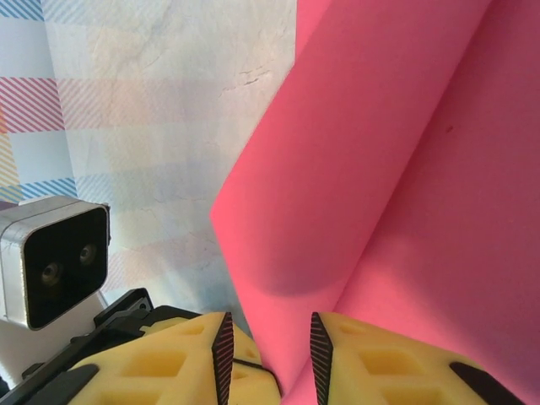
Q1. What's the distance from my viewpoint to the sheet at x=388, y=186? [centimetres] Just the number.
A1. 9.9

Q2. What's the distance from my viewpoint to the point at x=113, y=51? [centimetres] Just the number.
A2. 27.0

Q3. What's the distance from my viewpoint to the point at x=103, y=18? [centimetres] Just the number.
A3. 27.4

Q4. What's the distance from my viewpoint to the point at x=132, y=374? [centimetres] Just the number.
A4. 6.4

